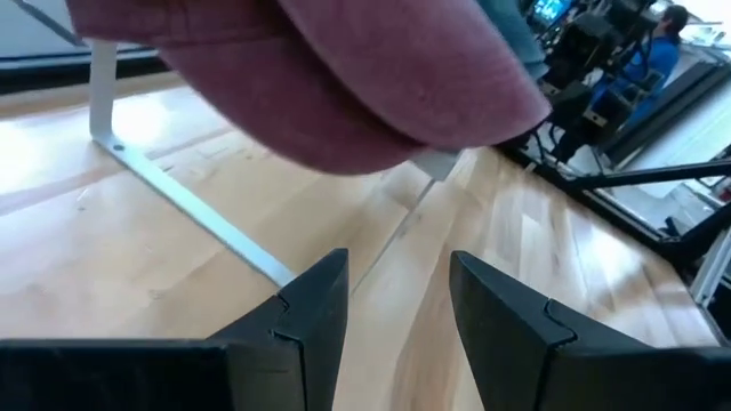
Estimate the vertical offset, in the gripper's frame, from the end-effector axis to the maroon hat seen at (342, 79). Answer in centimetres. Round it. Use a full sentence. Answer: In the gripper's own frame, the vertical correction needed to align with the maroon hat seen at (342, 79) is 5 centimetres up.
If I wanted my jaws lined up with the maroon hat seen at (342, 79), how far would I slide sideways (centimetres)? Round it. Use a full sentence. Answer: Relative to the jaws, the side-to-side position of the maroon hat seen at (342, 79) is 2 centimetres to the left.
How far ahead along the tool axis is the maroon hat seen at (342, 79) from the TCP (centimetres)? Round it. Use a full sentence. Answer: In the pointing direction, the distance still to close between the jaws and the maroon hat seen at (342, 79) is 7 centimetres.
